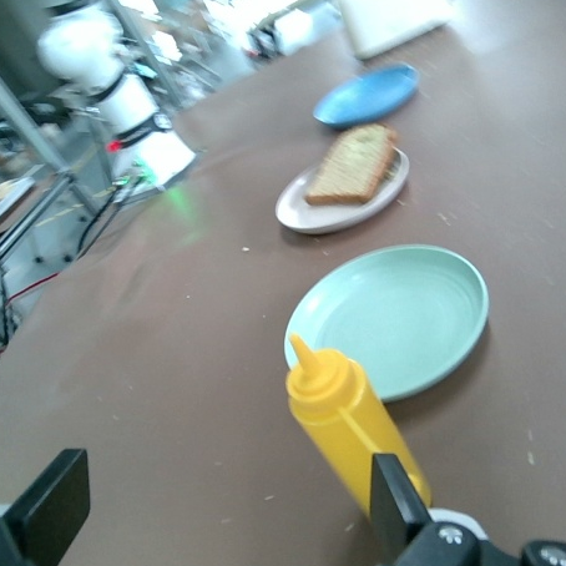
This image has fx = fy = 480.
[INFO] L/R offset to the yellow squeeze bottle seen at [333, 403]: 4.6 centimetres right
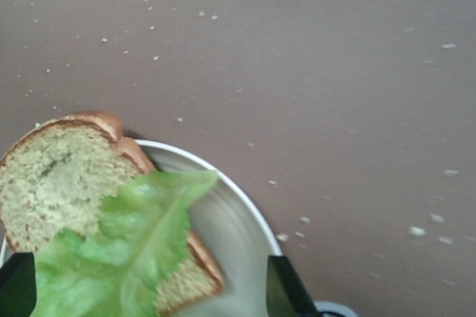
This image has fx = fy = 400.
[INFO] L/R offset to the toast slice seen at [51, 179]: 7.0 centimetres left
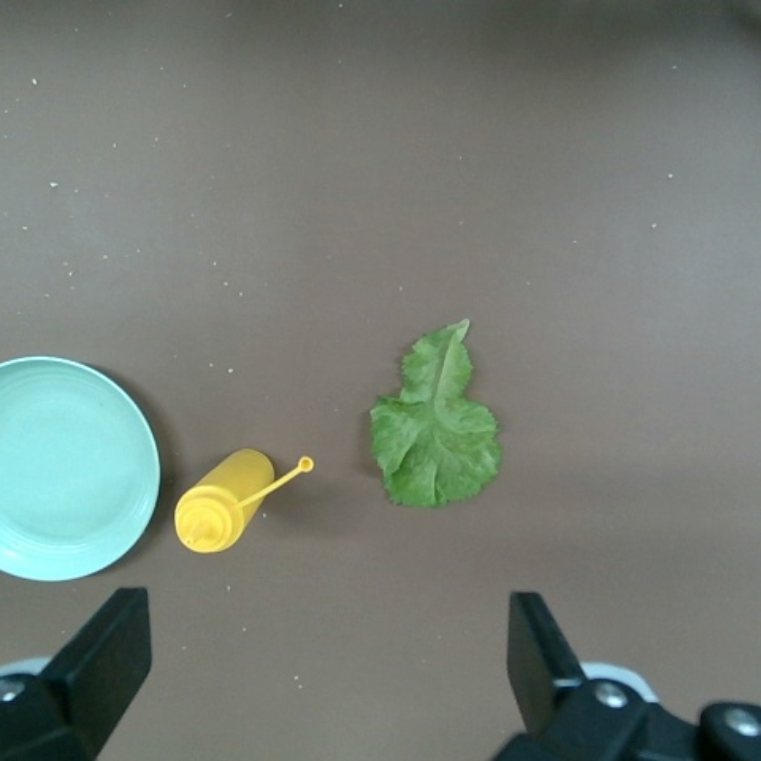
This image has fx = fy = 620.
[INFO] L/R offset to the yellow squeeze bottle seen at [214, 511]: 9.3 centimetres left
